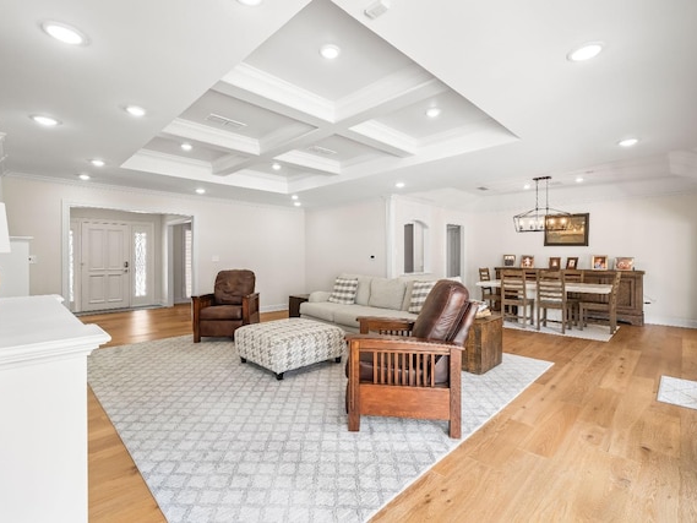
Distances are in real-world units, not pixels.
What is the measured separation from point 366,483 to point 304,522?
0.39 metres

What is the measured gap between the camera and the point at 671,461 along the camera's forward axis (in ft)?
6.49

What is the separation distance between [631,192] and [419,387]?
6.07m

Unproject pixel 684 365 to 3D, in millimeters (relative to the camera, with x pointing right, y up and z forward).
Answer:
(3473, -1077, 3635)

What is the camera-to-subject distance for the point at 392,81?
264 centimetres

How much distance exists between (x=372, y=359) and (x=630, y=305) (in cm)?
558

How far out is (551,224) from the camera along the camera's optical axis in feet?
21.5

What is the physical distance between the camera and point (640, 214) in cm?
603

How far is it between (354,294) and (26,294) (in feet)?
12.2

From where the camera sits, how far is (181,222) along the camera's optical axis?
26.5 feet

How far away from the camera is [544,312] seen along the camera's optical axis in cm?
570

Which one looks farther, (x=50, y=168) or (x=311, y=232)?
(x=311, y=232)

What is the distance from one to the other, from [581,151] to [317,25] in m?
3.05

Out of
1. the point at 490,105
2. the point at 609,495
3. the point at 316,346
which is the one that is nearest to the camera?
the point at 609,495

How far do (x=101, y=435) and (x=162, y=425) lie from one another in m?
0.35

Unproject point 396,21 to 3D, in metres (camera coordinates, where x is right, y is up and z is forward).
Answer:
(0.23, 1.12, 1.68)

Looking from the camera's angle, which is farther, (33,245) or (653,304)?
(653,304)

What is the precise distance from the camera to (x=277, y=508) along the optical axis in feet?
5.33

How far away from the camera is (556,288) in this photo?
5228 millimetres

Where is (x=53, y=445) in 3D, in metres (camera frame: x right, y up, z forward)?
(-0.92, -0.58, 1.15)

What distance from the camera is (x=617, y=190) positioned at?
6112 mm

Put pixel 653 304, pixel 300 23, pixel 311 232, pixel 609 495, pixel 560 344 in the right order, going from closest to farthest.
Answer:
pixel 609 495 < pixel 300 23 < pixel 560 344 < pixel 653 304 < pixel 311 232

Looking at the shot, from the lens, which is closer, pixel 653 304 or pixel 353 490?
pixel 353 490
